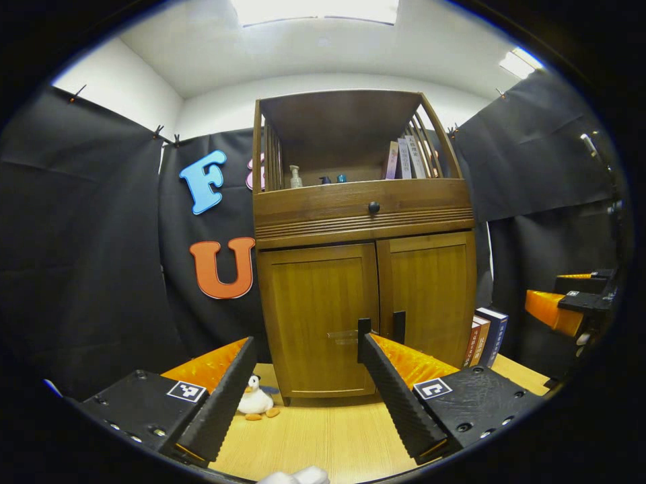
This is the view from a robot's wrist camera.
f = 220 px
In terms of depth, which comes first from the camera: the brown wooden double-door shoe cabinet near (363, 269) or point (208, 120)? The brown wooden double-door shoe cabinet near (363, 269).
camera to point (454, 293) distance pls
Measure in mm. 463mm.
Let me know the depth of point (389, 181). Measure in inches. 19.0in.
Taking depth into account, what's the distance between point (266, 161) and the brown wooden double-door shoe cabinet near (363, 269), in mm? 457mm.
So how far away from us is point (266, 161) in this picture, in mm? 599mm.
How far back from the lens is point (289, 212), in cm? 48.5cm.
